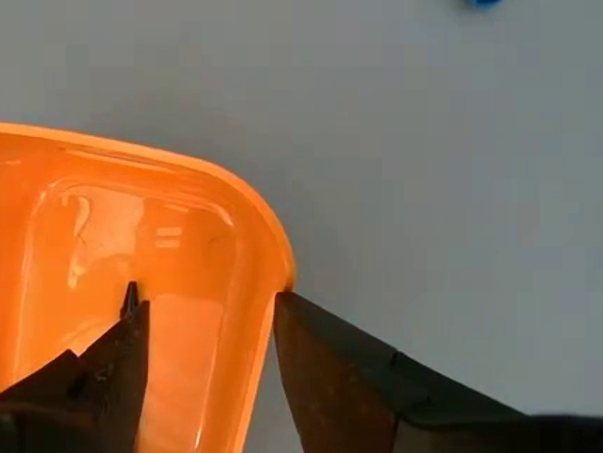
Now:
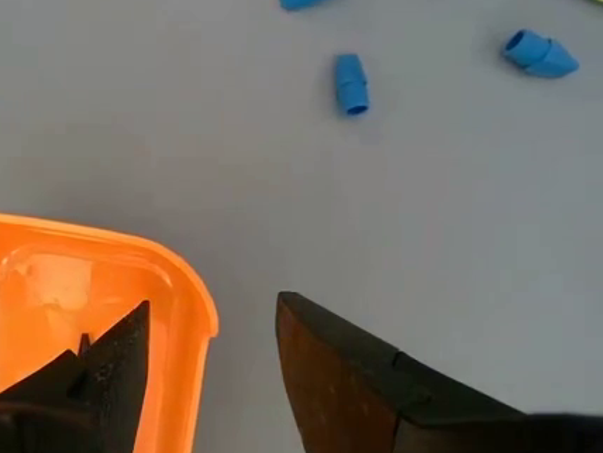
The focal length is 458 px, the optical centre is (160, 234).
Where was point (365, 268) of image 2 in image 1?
[487, 211]
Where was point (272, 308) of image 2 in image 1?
[359, 258]
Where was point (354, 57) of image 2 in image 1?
out of view
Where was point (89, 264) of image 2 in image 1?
[138, 201]
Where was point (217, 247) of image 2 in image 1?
[292, 183]
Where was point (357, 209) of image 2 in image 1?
[481, 134]
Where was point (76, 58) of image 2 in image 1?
out of view
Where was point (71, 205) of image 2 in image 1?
[118, 133]
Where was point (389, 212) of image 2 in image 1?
[528, 137]
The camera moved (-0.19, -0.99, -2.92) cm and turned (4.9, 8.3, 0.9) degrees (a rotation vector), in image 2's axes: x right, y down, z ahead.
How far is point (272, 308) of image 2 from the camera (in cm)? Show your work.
Match in image 1: (359, 258)
Lens distortion: small
With the camera's turn undone = (359, 258) rotated by (-4.9, -8.3, -0.9) degrees = (286, 293)
Shift in y = 293 - 308 = -15 px
Pixels from centre = 293 - 234 = 59 px
Depth = (focal length * move down - pixels from centre * move ahead) / shift = (458 * (-0.99) - 59 * (-2.92)) / (-15) = (-453.42 - (-172.28)) / (-15) = -281.14 / (-15) = 18.7 cm
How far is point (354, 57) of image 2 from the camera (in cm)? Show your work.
Match in image 1: out of view, so can't triangulate
Depth ~ 17.8 cm
